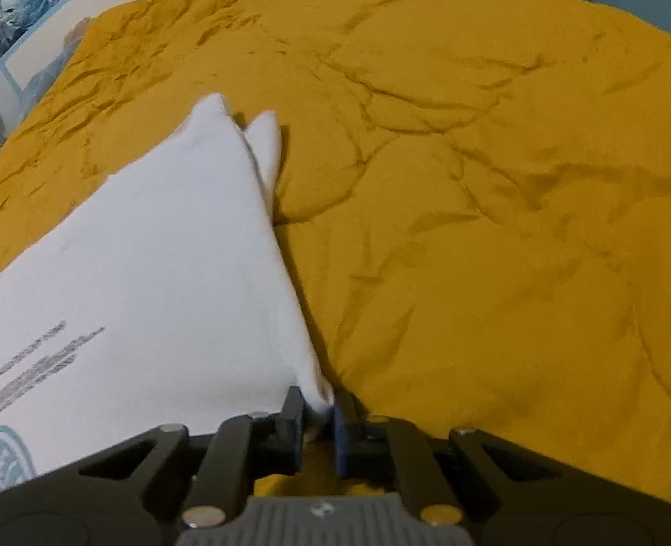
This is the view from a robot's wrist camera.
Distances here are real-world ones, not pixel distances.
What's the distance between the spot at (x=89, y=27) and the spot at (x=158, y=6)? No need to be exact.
34 centimetres.

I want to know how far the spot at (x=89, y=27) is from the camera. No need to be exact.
110 centimetres.

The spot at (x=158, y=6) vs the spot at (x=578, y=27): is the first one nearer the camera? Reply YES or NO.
NO.

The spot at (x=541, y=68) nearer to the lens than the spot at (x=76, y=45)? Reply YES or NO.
YES.

